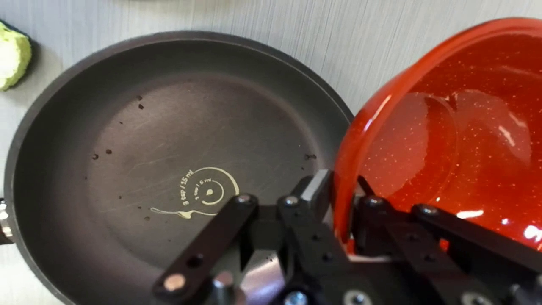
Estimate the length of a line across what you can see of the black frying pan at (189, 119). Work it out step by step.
True size ≈ 27.5 cm
Opposite edges: (21, 251), (285, 54)
Size in pixels = √((285 − 21)² + (251 − 54)²) = 329 px
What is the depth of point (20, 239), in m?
0.261
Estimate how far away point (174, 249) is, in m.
0.352
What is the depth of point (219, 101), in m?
0.292
